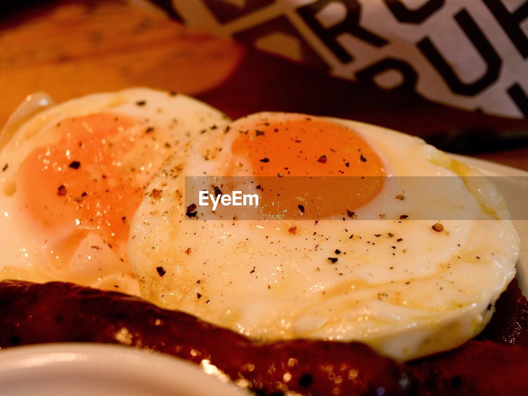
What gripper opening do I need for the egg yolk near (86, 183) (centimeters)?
approximately 4.2 cm

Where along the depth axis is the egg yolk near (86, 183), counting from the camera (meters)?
approximately 0.176 m

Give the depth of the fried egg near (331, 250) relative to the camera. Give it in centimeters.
approximately 14.6 cm

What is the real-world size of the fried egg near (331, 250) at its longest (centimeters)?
approximately 8.7 cm

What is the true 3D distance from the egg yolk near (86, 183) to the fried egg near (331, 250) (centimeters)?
approximately 7.2 cm

